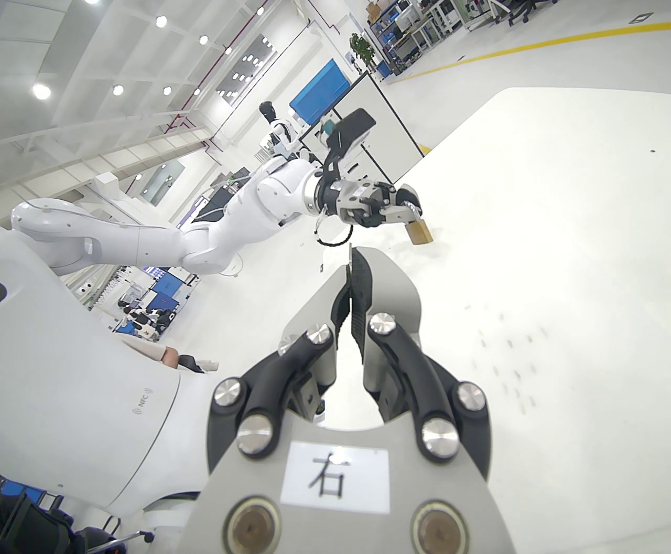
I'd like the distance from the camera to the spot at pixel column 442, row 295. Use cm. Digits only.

32.4

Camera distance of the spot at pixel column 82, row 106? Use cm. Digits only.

331.7

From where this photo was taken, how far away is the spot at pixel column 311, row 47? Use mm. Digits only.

4894

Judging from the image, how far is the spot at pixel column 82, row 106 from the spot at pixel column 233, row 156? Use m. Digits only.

2.531

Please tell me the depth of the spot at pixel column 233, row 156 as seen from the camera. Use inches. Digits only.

211.5

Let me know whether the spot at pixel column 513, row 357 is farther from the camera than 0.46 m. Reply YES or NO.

NO.

